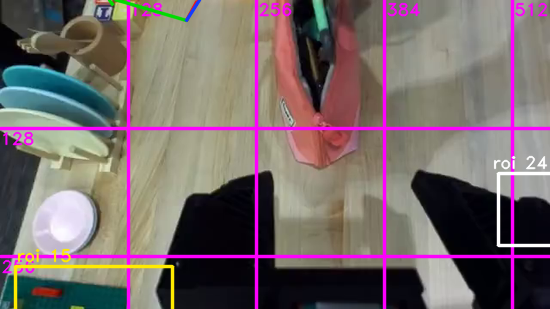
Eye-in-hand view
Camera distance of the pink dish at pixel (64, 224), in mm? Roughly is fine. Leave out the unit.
387
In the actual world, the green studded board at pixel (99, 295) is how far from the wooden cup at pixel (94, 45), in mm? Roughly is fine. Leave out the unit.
306
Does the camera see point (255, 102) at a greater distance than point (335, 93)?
Yes
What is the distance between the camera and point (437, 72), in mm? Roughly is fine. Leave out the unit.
391
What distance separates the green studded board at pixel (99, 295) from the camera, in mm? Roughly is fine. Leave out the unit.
367
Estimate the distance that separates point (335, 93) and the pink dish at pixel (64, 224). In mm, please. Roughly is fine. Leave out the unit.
360
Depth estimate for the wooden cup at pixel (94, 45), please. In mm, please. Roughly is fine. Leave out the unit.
394
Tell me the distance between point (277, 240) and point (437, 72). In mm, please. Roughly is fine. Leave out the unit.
286
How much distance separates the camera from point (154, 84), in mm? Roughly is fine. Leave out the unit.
435
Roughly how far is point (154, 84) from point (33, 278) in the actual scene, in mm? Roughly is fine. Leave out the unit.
285
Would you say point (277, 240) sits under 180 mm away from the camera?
No
